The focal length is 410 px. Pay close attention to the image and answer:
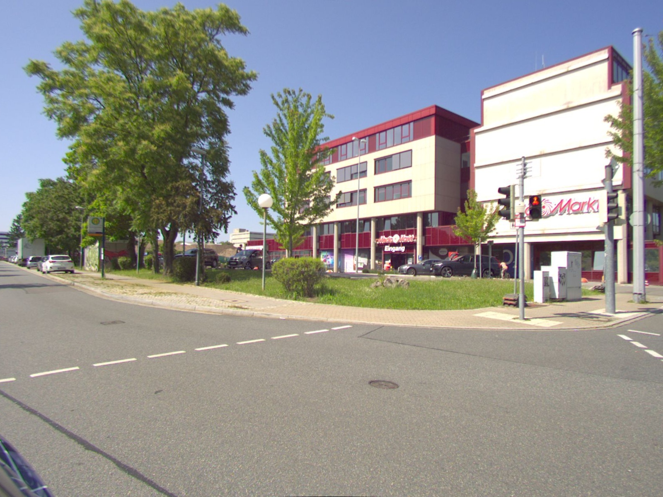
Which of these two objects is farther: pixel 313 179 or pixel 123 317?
pixel 313 179

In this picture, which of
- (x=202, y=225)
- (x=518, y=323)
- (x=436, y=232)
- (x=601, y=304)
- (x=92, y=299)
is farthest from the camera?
(x=436, y=232)

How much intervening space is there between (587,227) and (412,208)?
18366mm

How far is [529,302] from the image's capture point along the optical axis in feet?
40.7

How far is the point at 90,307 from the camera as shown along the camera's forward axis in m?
11.6

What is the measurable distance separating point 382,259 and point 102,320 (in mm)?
44928

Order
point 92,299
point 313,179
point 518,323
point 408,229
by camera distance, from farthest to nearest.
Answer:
point 408,229
point 313,179
point 92,299
point 518,323

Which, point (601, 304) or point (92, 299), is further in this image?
point (92, 299)

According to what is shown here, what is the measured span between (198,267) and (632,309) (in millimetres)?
16301

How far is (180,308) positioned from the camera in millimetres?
11490

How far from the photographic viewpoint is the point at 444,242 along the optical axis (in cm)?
4580

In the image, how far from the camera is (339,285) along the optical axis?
15.4 metres

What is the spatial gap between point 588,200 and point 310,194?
27.5m

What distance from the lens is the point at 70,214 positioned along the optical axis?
1846 inches

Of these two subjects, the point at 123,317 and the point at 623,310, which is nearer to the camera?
the point at 123,317

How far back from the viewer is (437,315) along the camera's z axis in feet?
32.7

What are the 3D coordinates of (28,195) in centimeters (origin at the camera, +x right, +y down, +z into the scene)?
(-4082, -696, 5591)

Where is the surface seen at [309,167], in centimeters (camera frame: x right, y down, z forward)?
(-91, -331, 1747)

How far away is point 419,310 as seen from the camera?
35.3 ft

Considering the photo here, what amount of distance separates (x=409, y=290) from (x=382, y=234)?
133 ft

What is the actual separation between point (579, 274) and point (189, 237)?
612 inches

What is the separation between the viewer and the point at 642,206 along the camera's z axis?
14.0 m

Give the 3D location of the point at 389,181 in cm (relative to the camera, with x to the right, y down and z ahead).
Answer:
(717, -802, 5079)
